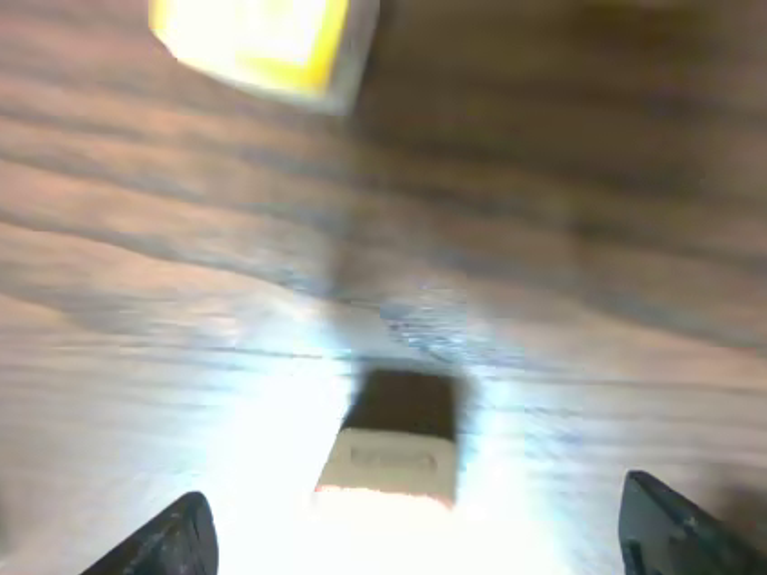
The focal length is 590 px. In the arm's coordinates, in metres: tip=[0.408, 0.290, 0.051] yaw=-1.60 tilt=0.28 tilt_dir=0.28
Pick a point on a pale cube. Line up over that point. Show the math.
Pale cube: at (395, 443)
Where the gripper would land: (417, 458)
Error right in the image ≈ -0.006 m
Error up in the image ≈ -0.002 m
Image right, in the arm's axes = (cos(yaw), sin(yaw)) = (cos(-1.60), sin(-1.60)) = (-0.029, -1.000)
Image up, in the arm's axes = (-sin(yaw), cos(yaw)) = (1.000, -0.029)
Move = error right × image right + error up × image up = -0.006 × (-0.029, -1.000) + (-0.002) × (1.000, -0.029) = (-0.002, 0.006) m
Goal = tip + move = (0.408, 0.290) + (-0.002, 0.006) = (0.406, 0.296) m
Length of the move = √((-0.002)² + 0.006²) = 0.006 m
Lined up already (within 0.02 m)? 0.006 < 0.02, so yes
